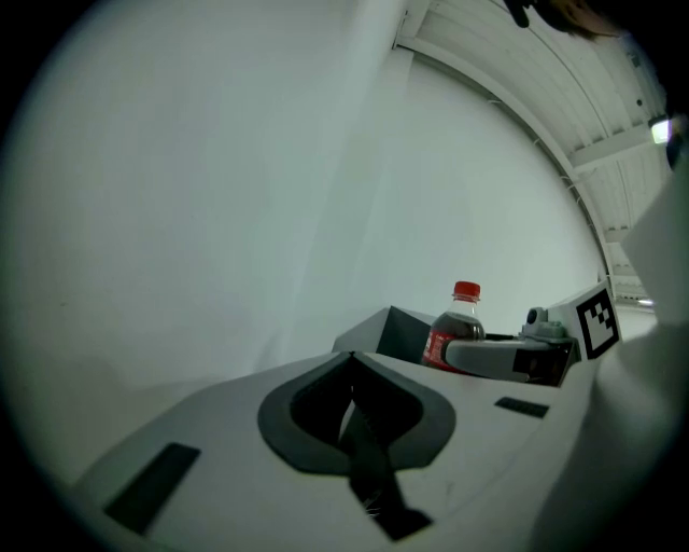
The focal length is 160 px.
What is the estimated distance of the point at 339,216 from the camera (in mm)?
505

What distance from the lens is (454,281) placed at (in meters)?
0.622

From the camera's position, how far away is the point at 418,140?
0.584m

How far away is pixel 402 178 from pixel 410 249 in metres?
0.290

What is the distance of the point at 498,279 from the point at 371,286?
0.679 meters

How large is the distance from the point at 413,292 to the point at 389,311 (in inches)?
4.78

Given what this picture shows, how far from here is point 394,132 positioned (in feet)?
1.863

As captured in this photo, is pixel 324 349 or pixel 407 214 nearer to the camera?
pixel 324 349

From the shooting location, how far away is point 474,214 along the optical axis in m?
0.623

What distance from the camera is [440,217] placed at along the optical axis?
1.983 feet

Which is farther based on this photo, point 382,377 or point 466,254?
point 466,254

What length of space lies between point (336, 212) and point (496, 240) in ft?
2.614

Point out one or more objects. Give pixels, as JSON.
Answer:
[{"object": "held bottle", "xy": [452, 329]}]

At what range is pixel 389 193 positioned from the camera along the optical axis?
0.575 m

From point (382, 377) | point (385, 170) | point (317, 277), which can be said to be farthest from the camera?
point (385, 170)

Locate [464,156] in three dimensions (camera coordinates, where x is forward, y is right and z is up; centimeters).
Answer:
(61.4, 59.1, 59.4)

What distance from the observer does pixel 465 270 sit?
2.054 feet

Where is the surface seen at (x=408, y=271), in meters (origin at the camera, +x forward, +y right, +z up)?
(0.598, 0.231, 0.011)
